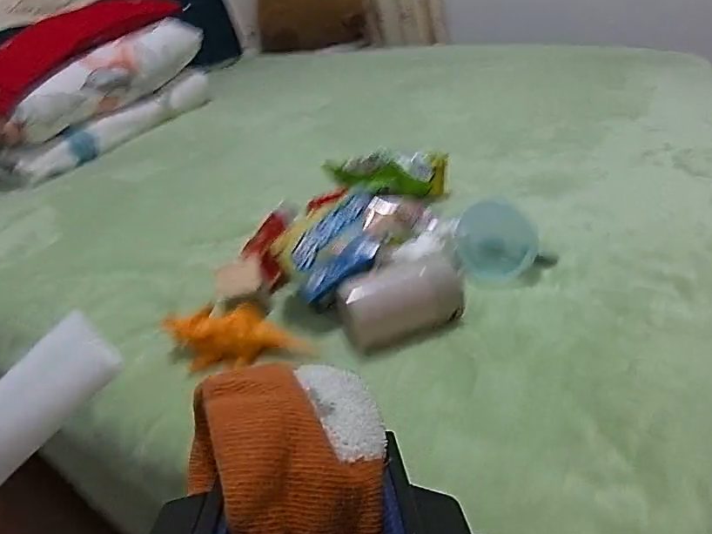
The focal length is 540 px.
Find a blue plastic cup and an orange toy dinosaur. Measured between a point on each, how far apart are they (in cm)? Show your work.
Blue plastic cup: at (499, 244), depth ≈ 38.3 cm
Orange toy dinosaur: at (233, 335), depth ≈ 37.7 cm
Offset across the image ≈ 20.7 cm
Depth offset = 38.3 − 37.7 = 0.6 cm
Total distance = √(offset across the image² + depth offset²) = √(20.7² + 0.6²) = 20.7 cm
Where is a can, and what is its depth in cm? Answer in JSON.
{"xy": [399, 296], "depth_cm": 34.4}
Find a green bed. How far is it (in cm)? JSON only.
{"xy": [612, 418], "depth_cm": 26.4}
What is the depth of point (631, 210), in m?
0.455
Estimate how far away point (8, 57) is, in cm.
112.4
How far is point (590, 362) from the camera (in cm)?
29.9
